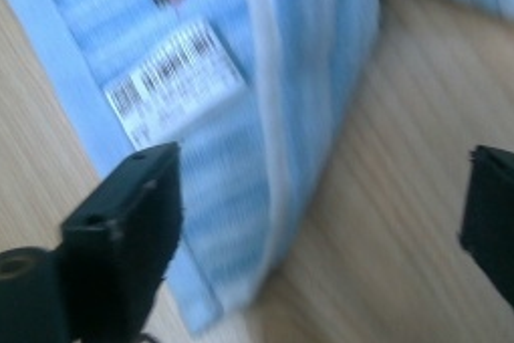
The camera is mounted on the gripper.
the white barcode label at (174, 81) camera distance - 14.1 centimetres
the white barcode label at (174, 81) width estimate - 2.7 centimetres
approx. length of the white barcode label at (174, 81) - 4.1 centimetres
